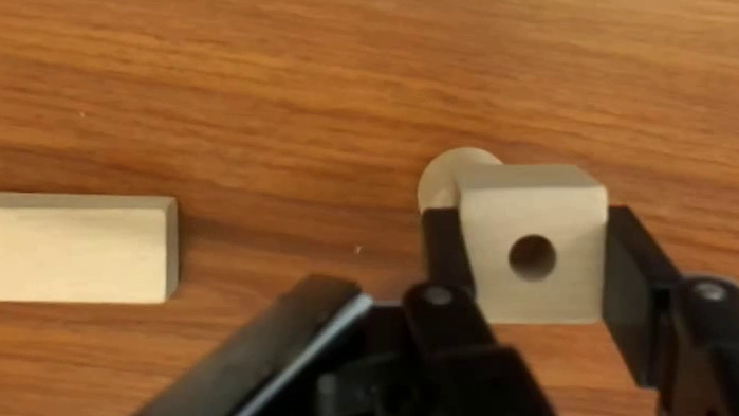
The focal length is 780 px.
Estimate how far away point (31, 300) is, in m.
0.222
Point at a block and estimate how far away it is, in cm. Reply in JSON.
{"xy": [75, 249], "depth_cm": 22.0}
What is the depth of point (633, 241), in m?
0.151
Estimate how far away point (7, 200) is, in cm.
22.1
